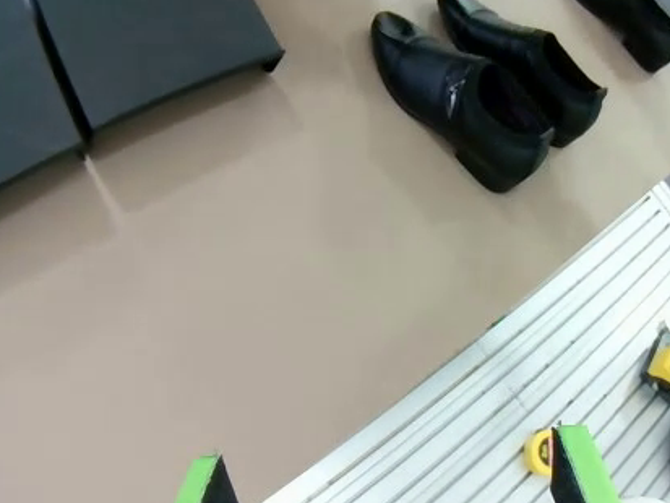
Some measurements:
Of the two, the point at [398, 322] and the point at [581, 176], the farther is the point at [581, 176].
Of the two, the point at [122, 427] and the point at [367, 318], the farther is the point at [367, 318].
Of the two, the point at [260, 474] and the point at [558, 18], the farther is the point at [558, 18].
The depth at the point at [526, 21] is 81.4 cm.
